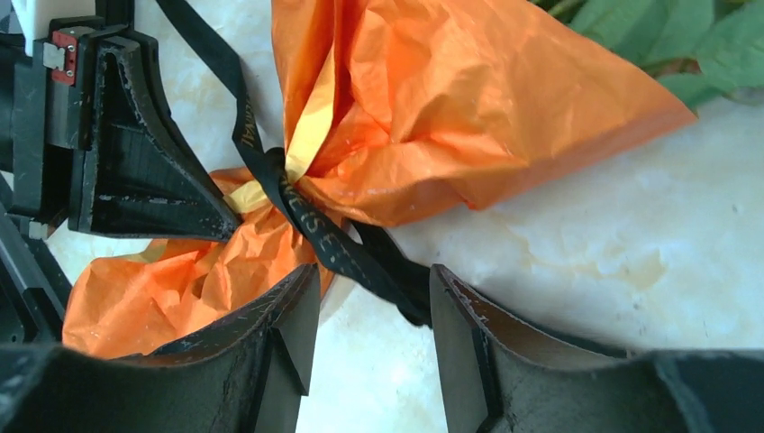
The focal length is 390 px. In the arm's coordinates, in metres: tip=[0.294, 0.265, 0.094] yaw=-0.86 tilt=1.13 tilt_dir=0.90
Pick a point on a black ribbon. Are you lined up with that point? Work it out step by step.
Black ribbon: pixel (372, 263)
Going straight down, the gripper lands at: (400, 279)
Error right in the picture ≈ -0.011 m
Error up in the picture ≈ 0.007 m
Picture right, in the arm's axes = (cos(yaw), sin(yaw)) = (cos(-0.86), sin(-0.86)) = (0.652, -0.758)
Picture up, in the arm's axes = (-sin(yaw), cos(yaw)) = (0.758, 0.652)
Move = error right * picture right + error up * picture up = -0.011 * (0.652, -0.758) + 0.007 * (0.758, 0.652) = (-0.002, 0.013) m
Goal = tip + move = (0.294, 0.265) + (-0.002, 0.013) = (0.292, 0.278) m
Distance to move = sqrt((-0.002)^2 + 0.013^2) = 0.013 m
Lined up (within 0.02 m)? 0.013 < 0.02, so yes
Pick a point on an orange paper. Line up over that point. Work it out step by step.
Orange paper: pixel (457, 101)
Going straight down, the gripper lands at: (400, 279)
Error right in the picture ≈ 0.038 m
Error up in the picture ≈ 0.055 m
Picture right, in the arm's axes = (cos(yaw), sin(yaw)) = (cos(-0.86), sin(-0.86)) = (0.652, -0.758)
Picture up, in the arm's axes = (-sin(yaw), cos(yaw)) = (0.758, 0.652)
Move = error right * picture right + error up * picture up = 0.038 * (0.652, -0.758) + 0.055 * (0.758, 0.652) = (0.066, 0.007) m
Goal = tip + move = (0.294, 0.265) + (0.066, 0.007) = (0.360, 0.272) m
Distance to move = sqrt(0.066^2 + 0.007^2) = 0.066 m
Lined up already (within 0.02 m)? 0.066 >= 0.02, so no
